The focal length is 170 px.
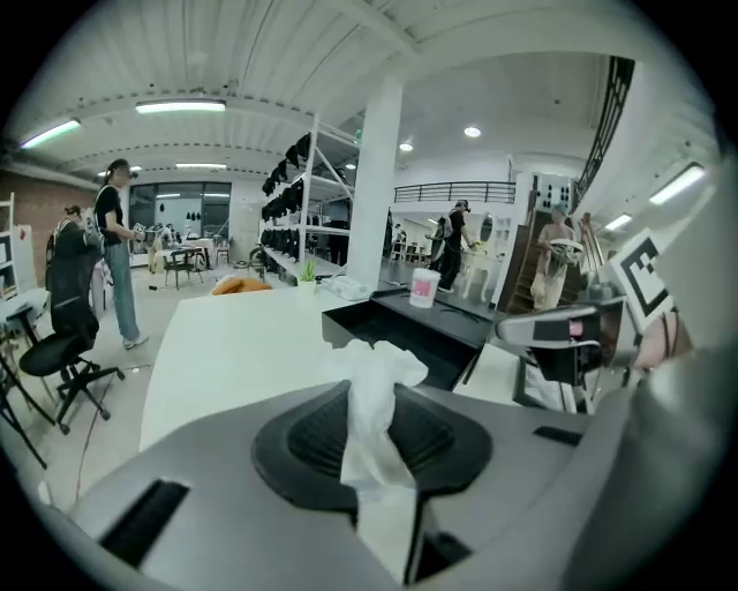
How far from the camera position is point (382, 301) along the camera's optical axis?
368 mm

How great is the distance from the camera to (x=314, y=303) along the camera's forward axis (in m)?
0.491

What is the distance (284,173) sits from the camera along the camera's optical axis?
1.697 meters

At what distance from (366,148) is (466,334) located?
1.773 meters

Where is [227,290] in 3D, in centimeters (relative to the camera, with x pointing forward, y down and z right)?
(166.4, -5.3, -160.0)

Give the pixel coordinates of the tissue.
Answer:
[374,404]

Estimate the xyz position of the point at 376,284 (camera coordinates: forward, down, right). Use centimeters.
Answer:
(173.3, -10.4, 8.0)

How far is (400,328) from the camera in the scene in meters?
0.345

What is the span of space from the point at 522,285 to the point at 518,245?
72.9 centimetres

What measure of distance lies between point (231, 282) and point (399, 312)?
218.5 centimetres

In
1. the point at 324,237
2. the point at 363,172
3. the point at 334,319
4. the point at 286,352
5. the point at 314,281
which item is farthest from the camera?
the point at 324,237

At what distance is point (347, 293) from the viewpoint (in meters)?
0.546

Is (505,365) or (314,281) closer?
(505,365)

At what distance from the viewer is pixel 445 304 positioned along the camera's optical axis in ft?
1.289

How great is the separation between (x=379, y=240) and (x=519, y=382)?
152.2 cm

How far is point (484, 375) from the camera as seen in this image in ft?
0.871

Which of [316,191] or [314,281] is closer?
[314,281]

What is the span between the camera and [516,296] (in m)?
2.356
